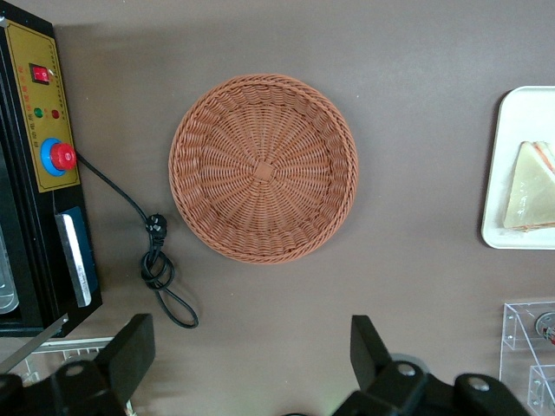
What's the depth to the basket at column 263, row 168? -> approximately 554 mm
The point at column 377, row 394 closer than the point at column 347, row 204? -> yes
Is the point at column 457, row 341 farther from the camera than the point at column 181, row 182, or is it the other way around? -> the point at column 457, row 341
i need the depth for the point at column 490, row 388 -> approximately 92 mm
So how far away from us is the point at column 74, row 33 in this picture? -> approximately 534 mm
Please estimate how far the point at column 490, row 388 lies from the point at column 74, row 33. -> approximately 675 mm
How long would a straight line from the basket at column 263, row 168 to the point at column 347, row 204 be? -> approximately 149 mm
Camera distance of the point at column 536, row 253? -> approximately 585 mm
